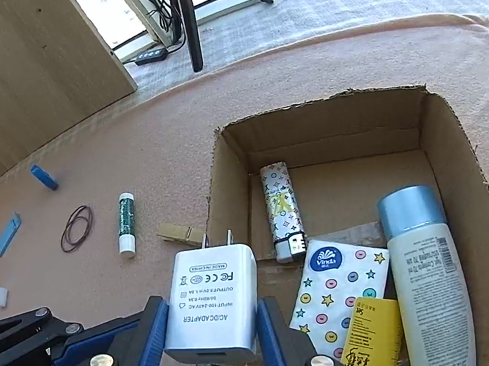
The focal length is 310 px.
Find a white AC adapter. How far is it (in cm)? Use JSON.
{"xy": [213, 286], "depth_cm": 11.8}
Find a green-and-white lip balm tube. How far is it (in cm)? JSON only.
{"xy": [125, 201], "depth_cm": 31.1}
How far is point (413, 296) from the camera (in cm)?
14.3
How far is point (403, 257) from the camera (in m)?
0.153
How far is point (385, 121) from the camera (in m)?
0.188
